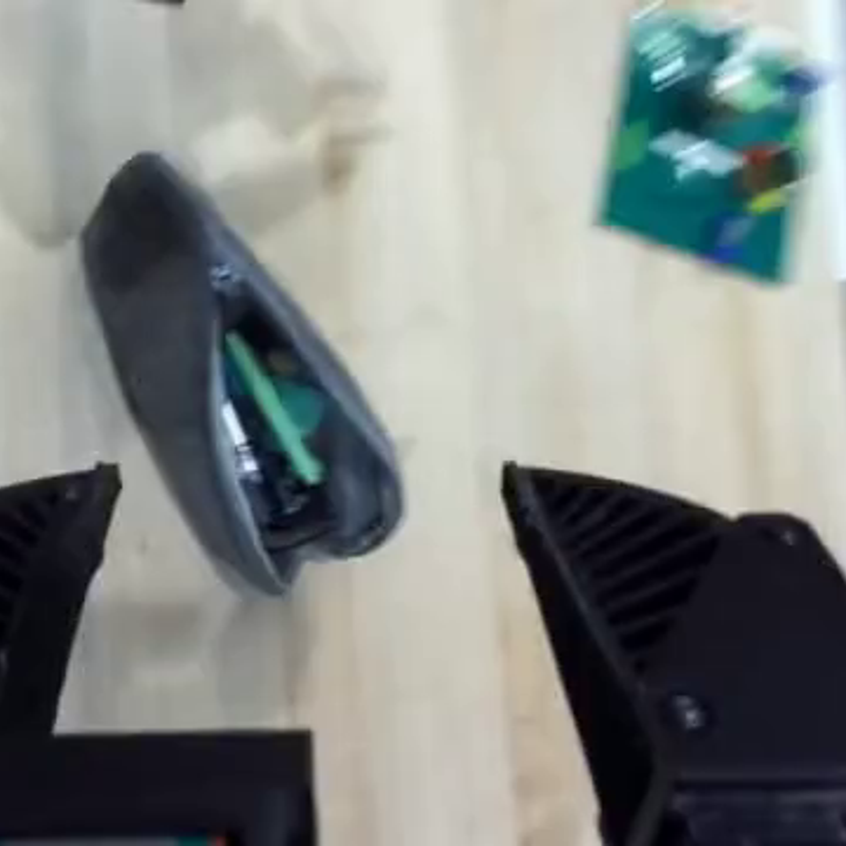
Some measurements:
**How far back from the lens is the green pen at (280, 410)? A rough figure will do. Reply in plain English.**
The green pen at (280, 410) lies at roughly 0.46 meters from the camera.

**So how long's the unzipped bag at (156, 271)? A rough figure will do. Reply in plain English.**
The longest visible dimension of the unzipped bag at (156, 271) is 0.23 meters.

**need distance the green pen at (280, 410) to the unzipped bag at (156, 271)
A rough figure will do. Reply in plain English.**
Going straight from the green pen at (280, 410) to the unzipped bag at (156, 271) covers 0.10 meters.

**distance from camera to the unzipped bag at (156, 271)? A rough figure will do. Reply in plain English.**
The z-distance from the camera to the unzipped bag at (156, 271) is 0.42 meters.

